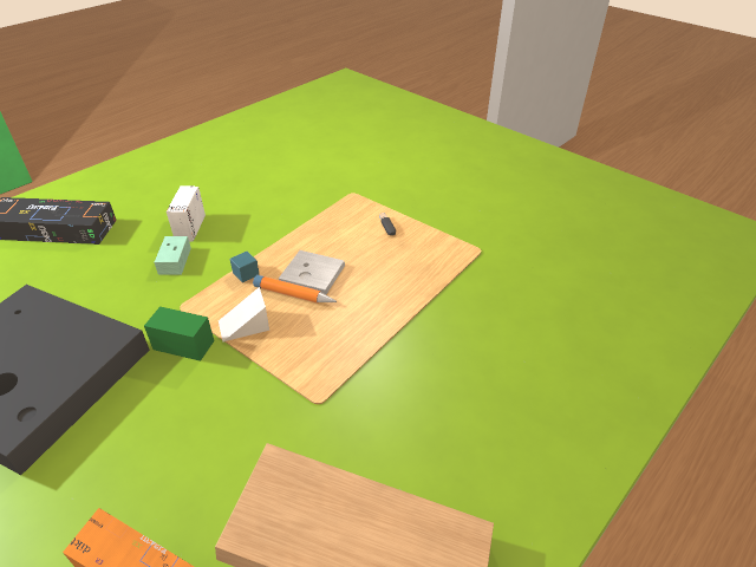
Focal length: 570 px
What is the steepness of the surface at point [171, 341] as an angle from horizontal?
90°

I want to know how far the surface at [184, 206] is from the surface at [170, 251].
0.08 meters

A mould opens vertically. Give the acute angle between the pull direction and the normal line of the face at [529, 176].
0°

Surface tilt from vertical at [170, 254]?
88°

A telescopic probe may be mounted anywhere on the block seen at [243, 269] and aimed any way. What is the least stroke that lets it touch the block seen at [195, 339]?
0.12 meters

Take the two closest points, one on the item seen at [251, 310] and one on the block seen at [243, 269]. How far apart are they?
0.07 meters

